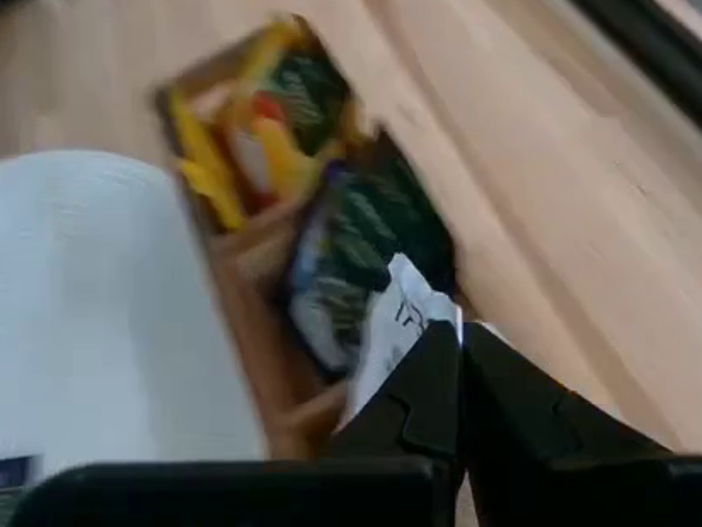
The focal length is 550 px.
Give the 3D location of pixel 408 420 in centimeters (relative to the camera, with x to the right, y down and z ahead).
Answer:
(0.7, 1.9, 6.5)

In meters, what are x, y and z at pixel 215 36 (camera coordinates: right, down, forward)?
(-0.088, -0.149, 0.365)

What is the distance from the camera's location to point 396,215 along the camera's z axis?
17.5 cm

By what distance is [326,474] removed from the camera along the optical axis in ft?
0.112

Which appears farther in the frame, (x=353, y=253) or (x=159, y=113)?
(x=159, y=113)

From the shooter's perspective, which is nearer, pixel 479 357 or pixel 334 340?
pixel 479 357

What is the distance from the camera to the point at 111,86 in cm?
37.2

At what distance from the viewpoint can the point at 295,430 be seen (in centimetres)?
17.5

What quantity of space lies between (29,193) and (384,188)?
259 millimetres

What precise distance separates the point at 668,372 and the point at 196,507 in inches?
7.69

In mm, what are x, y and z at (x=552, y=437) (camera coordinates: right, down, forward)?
(23, 19, 59)

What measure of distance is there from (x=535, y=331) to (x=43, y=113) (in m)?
0.349

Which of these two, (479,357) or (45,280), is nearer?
(479,357)

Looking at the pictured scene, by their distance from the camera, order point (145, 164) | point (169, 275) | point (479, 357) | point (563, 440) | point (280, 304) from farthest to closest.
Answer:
point (145, 164) > point (169, 275) > point (280, 304) > point (479, 357) > point (563, 440)

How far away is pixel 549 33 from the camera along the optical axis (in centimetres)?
27.7

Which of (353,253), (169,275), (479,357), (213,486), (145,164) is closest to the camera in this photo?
(213,486)

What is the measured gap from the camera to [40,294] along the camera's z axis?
0.986 feet

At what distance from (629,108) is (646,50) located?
30 mm

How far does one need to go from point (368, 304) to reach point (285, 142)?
7.9 centimetres

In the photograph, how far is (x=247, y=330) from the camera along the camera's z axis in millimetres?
200

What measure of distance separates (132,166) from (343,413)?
0.221 meters

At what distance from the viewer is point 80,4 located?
17.28 inches

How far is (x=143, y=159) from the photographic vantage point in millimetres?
327
